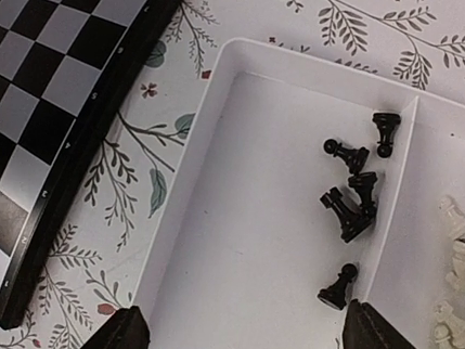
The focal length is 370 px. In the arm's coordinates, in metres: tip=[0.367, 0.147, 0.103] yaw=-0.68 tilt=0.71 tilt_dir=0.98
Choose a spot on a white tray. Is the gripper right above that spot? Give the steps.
White tray: at (247, 247)
Where the gripper would land: (256, 282)
Gap right in the image ≈ -0.004 m
Gap up in the image ≈ 0.019 m
Image right, in the arm's axes = (cos(yaw), sin(yaw)) = (cos(-0.68), sin(-0.68)) = (0.778, -0.629)
Image up, in the arm's axes = (-sin(yaw), cos(yaw)) = (0.629, 0.778)
Move = gap right × image right + gap up × image up = -0.004 × (0.778, -0.629) + 0.019 × (0.629, 0.778) = (0.009, 0.017) m
New position = tip + move = (0.367, 0.147) + (0.009, 0.017) = (0.376, 0.164) m
Distance to move = √(0.009² + 0.017²) = 0.019 m
Lined up (within 0.02 m)? 0.019 < 0.02, so yes
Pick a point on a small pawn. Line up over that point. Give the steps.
Small pawn: at (464, 331)
Where the gripper would land: (256, 282)
Gap right in the image ≈ 0.113 m
Gap up in the image ≈ -0.038 m
Image right, in the arm's axes = (cos(yaw), sin(yaw)) = (cos(-0.68), sin(-0.68)) = (0.778, -0.629)
Image up, in the arm's axes = (-sin(yaw), cos(yaw)) = (0.629, 0.778)
Move = gap right × image right + gap up × image up = 0.113 × (0.778, -0.629) + (-0.038) × (0.629, 0.778) = (0.064, -0.101) m
New position = tip + move = (0.367, 0.147) + (0.064, -0.101) = (0.431, 0.046) m
Distance to move = √(0.064² + (-0.101)²) = 0.120 m
Already lined up (within 0.02 m)? 0.120 ≥ 0.02, so no
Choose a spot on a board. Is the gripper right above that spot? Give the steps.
Board: at (23, 47)
Where the gripper would land: (256, 282)
Gap right in the image ≈ -0.153 m
Gap up in the image ≈ 0.148 m
Image right, in the arm's axes = (cos(yaw), sin(yaw)) = (cos(-0.68), sin(-0.68)) = (0.778, -0.629)
Image up, in the arm's axes = (-sin(yaw), cos(yaw)) = (0.629, 0.778)
Move = gap right × image right + gap up × image up = -0.153 × (0.778, -0.629) + 0.148 × (0.629, 0.778) = (-0.026, 0.211) m
New position = tip + move = (0.367, 0.147) + (-0.026, 0.211) = (0.341, 0.358) m
Distance to move = √((-0.026)² + 0.211²) = 0.213 m
Lined up (within 0.02 m)? 0.213 ≥ 0.02, so no
